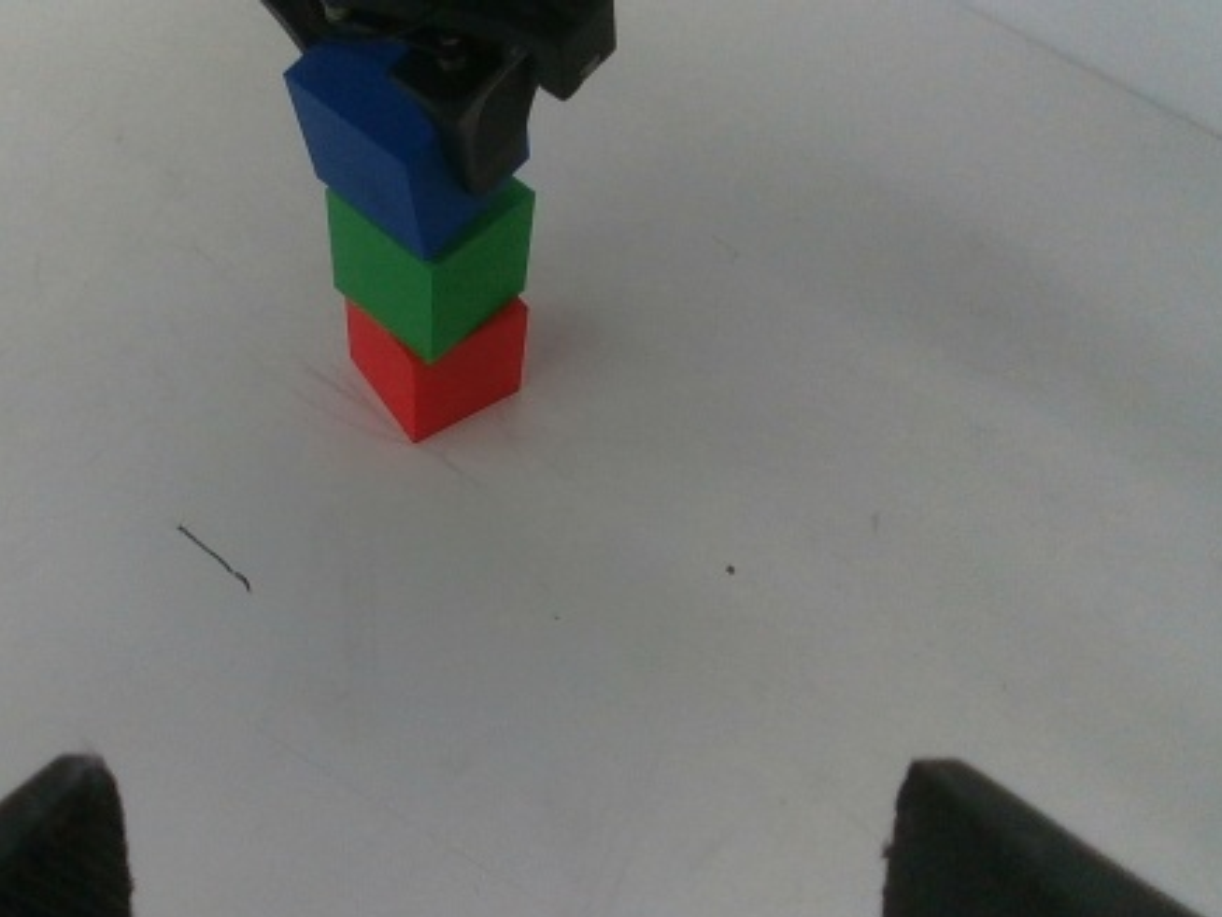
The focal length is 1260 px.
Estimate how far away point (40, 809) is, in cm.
10.0
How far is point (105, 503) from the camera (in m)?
0.464
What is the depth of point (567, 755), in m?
0.419
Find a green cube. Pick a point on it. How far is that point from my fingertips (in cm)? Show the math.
Where the fingertips would meet: pixel (502, 853), depth ~ 11.9 cm
Green cube: pixel (438, 295), depth ~ 41.0 cm
Forward = object depth - fingertip depth = 41.0 - 11.9 = 29.1 cm
Right of the fingertips ~ -0.3 cm
Down from the fingertips ~ -10.2 cm
Total distance = sqrt(forward**2 + right**2 + down**2) = sqrt(29.1**2 + (-0.3)**2 + (-10.2)**2) = 30.8 cm
